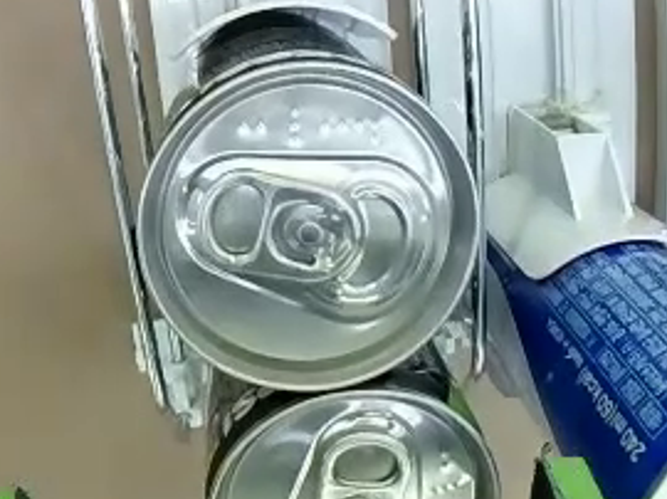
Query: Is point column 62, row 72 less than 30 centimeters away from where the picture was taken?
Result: yes
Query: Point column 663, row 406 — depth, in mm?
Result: 148 millimeters
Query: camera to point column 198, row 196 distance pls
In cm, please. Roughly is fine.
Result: 13 centimeters
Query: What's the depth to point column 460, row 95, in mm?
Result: 252 millimeters
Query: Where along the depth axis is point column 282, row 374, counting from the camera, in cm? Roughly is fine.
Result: 14 centimeters
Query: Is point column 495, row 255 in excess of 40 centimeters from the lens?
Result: no
